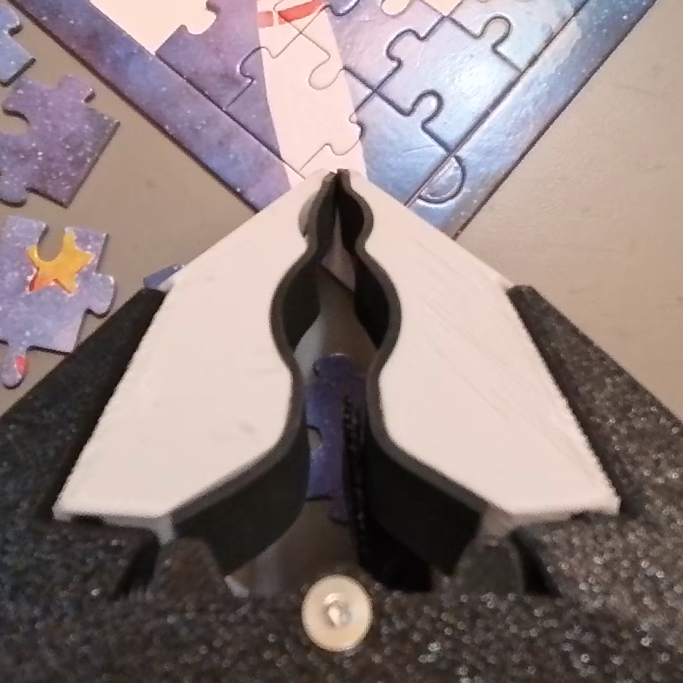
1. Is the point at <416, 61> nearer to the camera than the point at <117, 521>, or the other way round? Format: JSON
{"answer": "point at <117, 521>"}
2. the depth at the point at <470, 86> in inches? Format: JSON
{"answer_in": 6}
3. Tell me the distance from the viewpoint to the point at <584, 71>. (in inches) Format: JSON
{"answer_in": 6}
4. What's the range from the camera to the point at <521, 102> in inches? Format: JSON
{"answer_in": 6}
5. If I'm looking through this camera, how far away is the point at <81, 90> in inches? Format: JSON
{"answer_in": 6}
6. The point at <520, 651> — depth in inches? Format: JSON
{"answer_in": 2}
